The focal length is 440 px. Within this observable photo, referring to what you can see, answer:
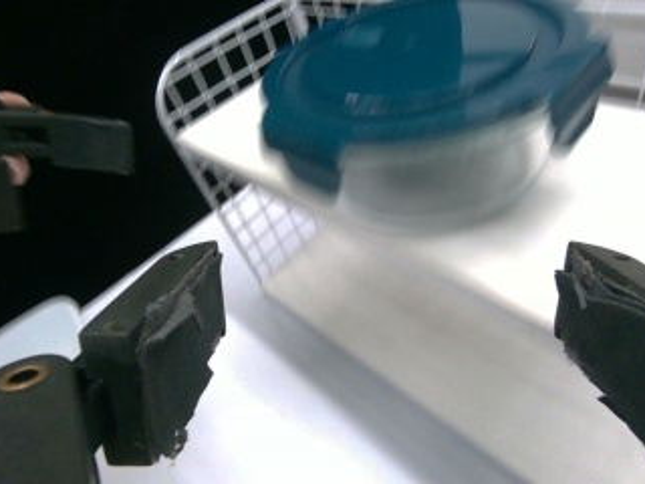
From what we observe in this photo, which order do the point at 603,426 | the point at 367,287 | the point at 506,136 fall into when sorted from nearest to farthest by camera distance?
the point at 506,136, the point at 603,426, the point at 367,287

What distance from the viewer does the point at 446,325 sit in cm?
38.3

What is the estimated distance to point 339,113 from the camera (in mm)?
176

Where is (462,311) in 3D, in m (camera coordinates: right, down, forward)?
(0.127, 0.063, 0.388)

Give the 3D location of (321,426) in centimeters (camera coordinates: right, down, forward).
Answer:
(0.0, 15.5, 36.9)

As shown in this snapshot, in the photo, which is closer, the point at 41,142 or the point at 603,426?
the point at 41,142

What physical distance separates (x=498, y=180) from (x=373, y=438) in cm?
24.9

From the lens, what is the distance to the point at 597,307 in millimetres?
77

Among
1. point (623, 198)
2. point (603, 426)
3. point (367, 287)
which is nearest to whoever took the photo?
point (623, 198)

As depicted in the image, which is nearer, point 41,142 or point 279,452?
point 41,142

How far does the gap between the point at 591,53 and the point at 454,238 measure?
8.9 centimetres

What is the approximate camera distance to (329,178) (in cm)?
17.6

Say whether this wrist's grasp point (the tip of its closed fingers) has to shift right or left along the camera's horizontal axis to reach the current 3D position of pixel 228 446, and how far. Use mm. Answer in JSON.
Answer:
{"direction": "left", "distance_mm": 96}

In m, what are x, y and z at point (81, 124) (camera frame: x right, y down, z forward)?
(-0.107, -0.053, 0.203)

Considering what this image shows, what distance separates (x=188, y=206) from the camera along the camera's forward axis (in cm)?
86.9

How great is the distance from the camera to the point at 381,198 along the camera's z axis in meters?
0.198

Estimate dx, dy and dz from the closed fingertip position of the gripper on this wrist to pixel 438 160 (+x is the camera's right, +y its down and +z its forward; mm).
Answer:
(29, -38, 57)

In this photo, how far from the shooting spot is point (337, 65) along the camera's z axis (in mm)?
208

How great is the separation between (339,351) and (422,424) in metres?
0.102

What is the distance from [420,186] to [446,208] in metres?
0.019

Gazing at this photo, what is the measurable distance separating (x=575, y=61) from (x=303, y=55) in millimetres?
129

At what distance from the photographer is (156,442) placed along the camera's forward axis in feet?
0.233

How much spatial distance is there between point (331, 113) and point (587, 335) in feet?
0.422

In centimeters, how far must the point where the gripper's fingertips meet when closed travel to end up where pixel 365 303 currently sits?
32.0

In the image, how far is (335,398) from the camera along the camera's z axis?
1.254 ft

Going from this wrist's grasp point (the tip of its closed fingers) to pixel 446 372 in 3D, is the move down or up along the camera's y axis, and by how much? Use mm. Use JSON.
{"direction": "down", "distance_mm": 101}

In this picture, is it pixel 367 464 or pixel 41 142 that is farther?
pixel 367 464
